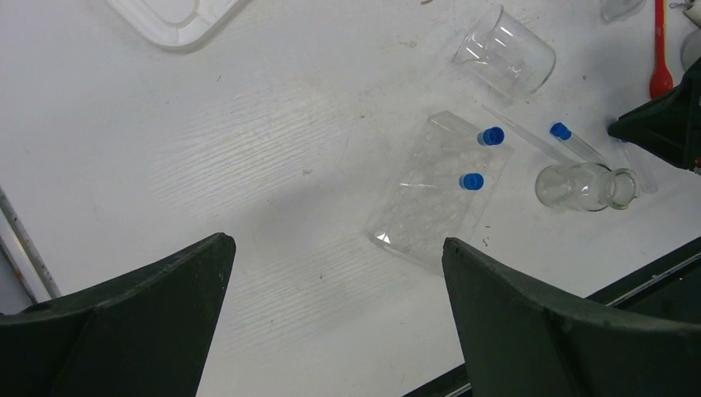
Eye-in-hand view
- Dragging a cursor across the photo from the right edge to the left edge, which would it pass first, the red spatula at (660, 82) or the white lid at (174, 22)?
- The red spatula
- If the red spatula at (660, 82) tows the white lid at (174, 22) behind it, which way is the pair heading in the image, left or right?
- Right
